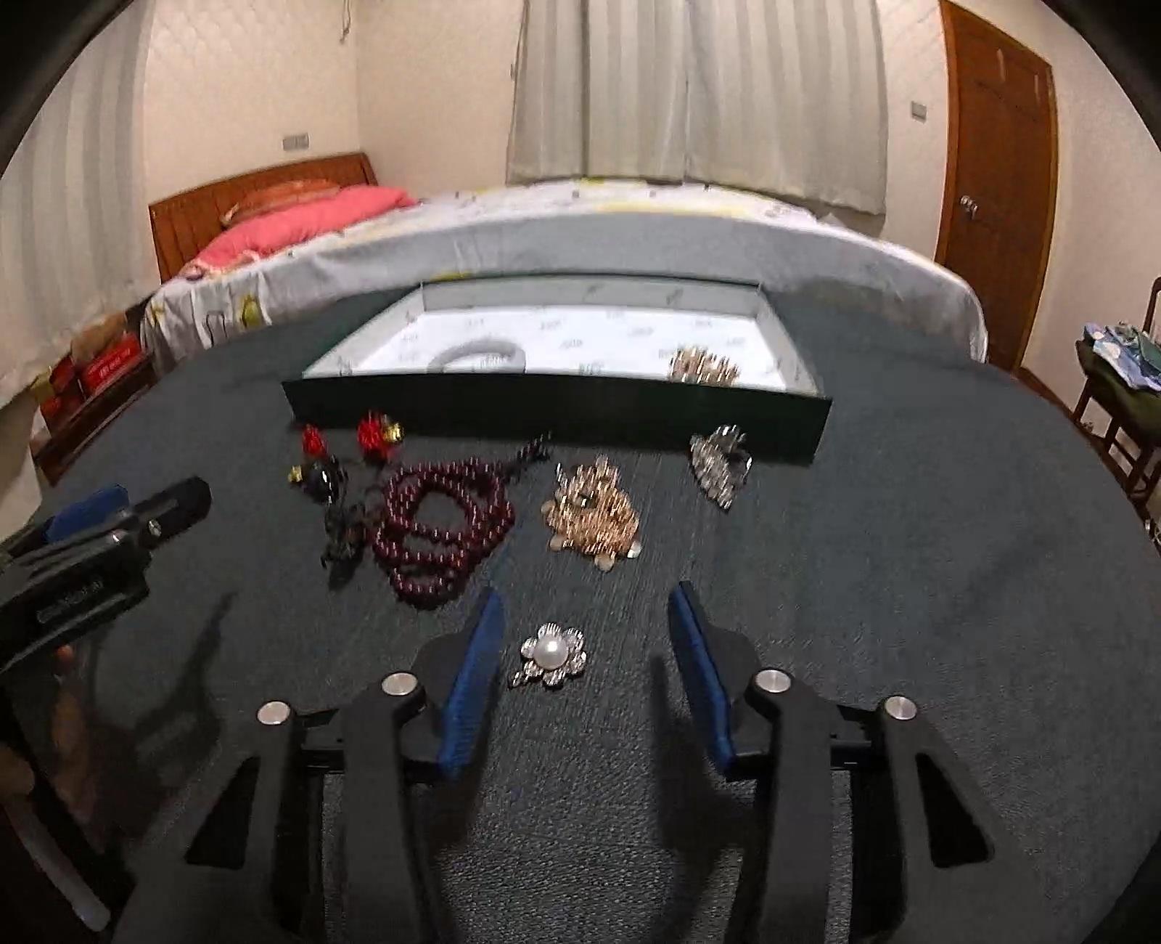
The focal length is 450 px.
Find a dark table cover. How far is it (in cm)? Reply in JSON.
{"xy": [957, 555], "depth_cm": 15.2}
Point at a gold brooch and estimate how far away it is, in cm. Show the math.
Pixel: (590, 515)
Edges: (549, 525), (632, 507)
Size in the image = sqrt((632 - 549)^2 + (525 - 507)^2) = 85 px
Real size ≈ 3.5 cm
Depth = focal length * real size / size in the image = 450 * 3.5 / 85 = 18.5 cm
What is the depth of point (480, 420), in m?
0.23
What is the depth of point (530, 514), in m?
0.19
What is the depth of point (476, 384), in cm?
21.5
